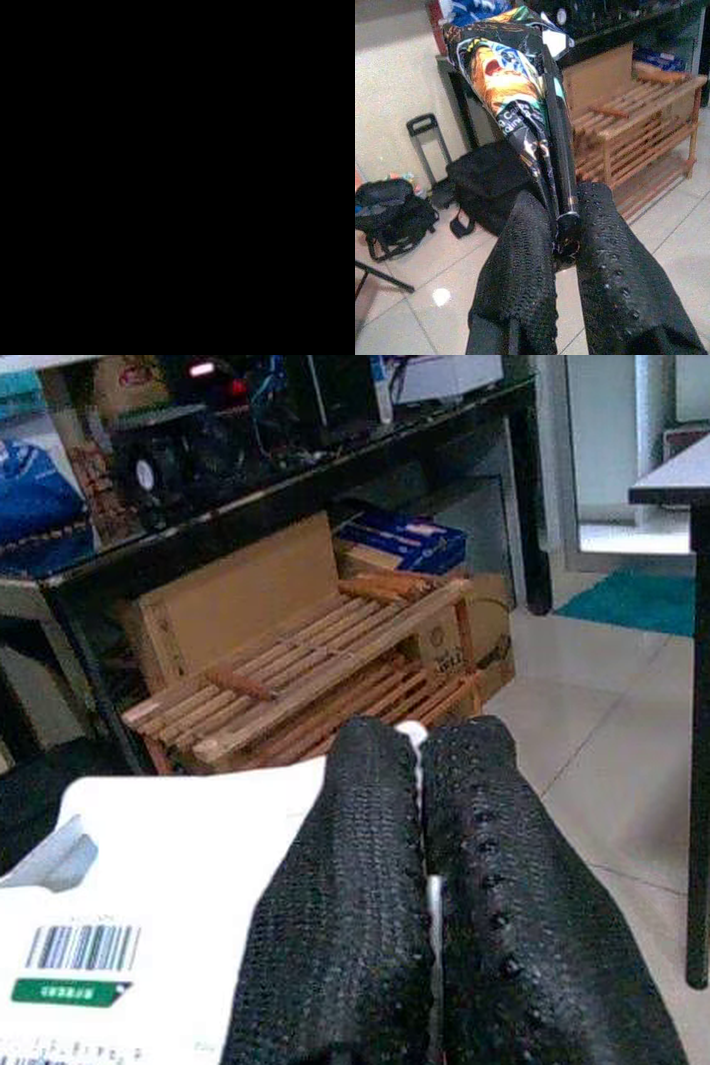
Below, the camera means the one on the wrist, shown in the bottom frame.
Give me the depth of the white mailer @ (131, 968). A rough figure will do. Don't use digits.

Twelve centimetres.

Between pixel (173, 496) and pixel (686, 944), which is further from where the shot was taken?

Pixel (173, 496).

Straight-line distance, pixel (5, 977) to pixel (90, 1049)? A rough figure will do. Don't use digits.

Three centimetres.

